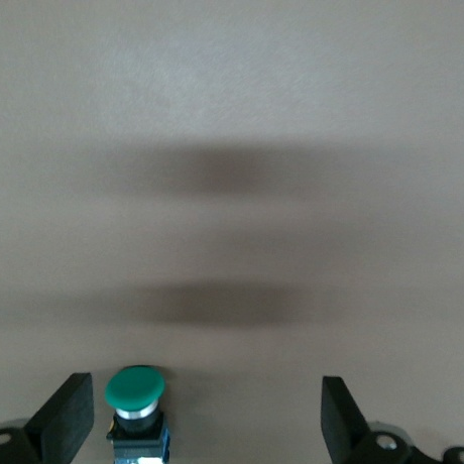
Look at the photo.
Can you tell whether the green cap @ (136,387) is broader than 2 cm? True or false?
True
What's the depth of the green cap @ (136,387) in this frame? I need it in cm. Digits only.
25.7
